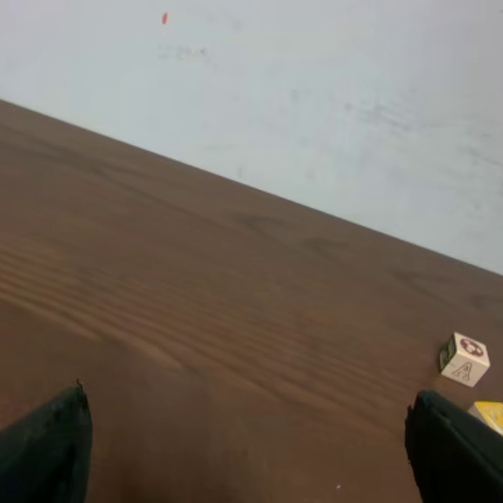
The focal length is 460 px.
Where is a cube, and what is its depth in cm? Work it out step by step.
Location: (463, 354)
Edge pixels: (455, 379), (473, 339)
Apparent span = sqrt((473 - 455)^2 + (379 - 339)^2) = 44 px
Real span: about 3.9 cm
Depth = focal length * real span / apparent span = 460 * 3.9 / 44 = 40.8 cm
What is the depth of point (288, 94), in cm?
55.6
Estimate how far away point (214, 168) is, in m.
0.618
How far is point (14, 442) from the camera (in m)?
0.070
